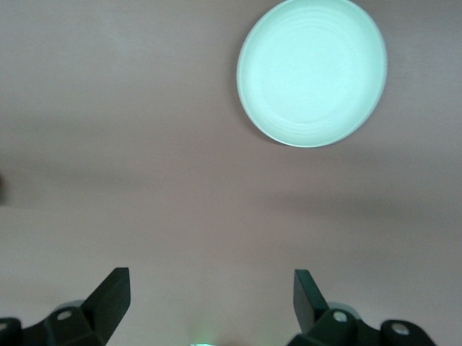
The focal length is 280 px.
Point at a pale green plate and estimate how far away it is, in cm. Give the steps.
Position in the image: (312, 71)
Endpoints: (236, 73), (386, 73)
Apparent span = 386 − 236 = 150 px
Real span ≈ 23.2 cm
Distance from the camera = focal length × real span ÷ apparent span = 280 × 23.2 ÷ 150 = 43.3 cm
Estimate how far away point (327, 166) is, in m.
0.498
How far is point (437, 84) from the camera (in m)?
0.447
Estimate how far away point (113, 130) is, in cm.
50.4
